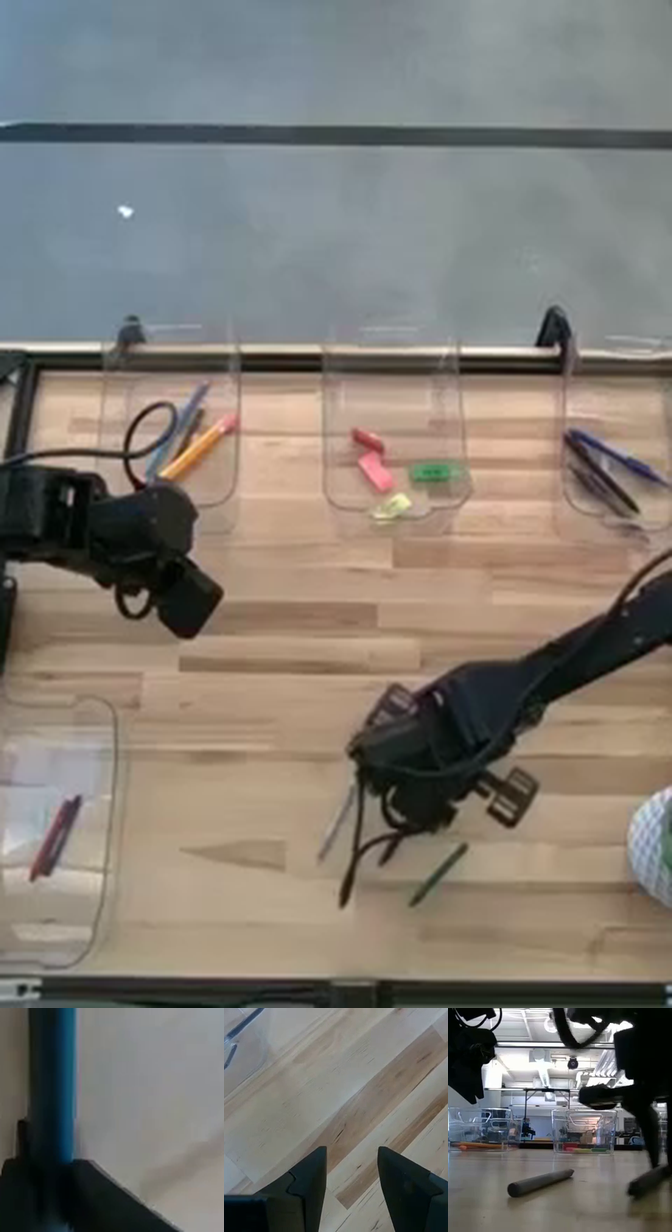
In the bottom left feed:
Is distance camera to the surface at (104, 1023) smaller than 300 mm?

Yes.

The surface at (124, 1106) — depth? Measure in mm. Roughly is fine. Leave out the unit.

113

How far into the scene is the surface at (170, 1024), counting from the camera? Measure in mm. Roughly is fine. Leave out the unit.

109

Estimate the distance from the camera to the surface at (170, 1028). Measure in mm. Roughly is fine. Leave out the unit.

109

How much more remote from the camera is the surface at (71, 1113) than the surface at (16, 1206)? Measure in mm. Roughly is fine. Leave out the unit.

27

